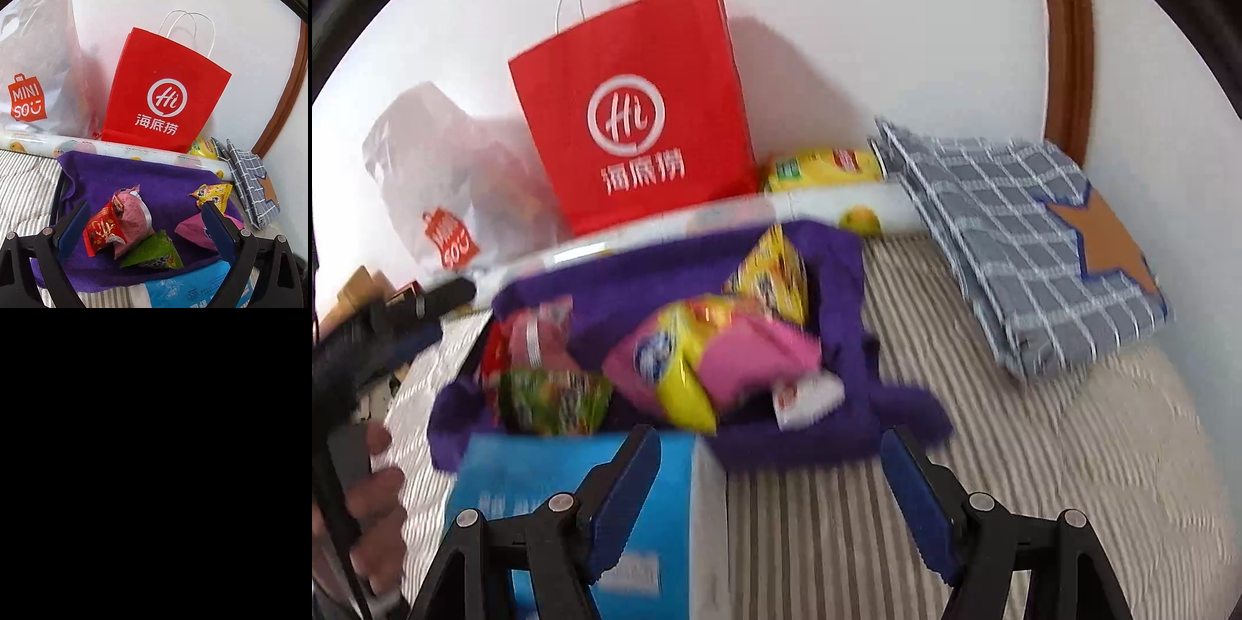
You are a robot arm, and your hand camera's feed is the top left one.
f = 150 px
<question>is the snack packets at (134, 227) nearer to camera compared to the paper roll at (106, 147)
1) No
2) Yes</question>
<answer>2)</answer>
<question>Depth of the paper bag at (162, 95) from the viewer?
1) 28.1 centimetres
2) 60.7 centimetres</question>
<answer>1)</answer>
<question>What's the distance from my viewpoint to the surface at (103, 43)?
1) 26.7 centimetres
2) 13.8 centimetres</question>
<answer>1)</answer>
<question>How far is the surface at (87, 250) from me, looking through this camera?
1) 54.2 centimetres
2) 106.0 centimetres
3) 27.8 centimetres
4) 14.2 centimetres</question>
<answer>4)</answer>
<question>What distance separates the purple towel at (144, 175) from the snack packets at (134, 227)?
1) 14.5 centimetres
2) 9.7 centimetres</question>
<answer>1)</answer>
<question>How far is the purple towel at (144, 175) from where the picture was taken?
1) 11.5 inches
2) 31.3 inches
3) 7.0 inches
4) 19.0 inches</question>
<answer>1)</answer>
